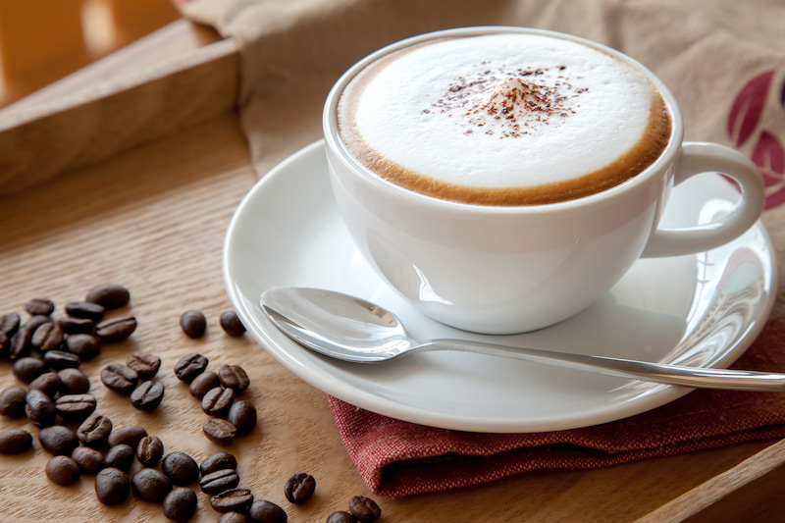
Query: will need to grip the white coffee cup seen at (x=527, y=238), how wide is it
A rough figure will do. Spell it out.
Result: Eleven centimetres
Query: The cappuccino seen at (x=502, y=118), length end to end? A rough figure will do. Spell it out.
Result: Nine centimetres
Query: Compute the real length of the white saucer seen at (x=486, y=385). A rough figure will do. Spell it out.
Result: Fifteen centimetres
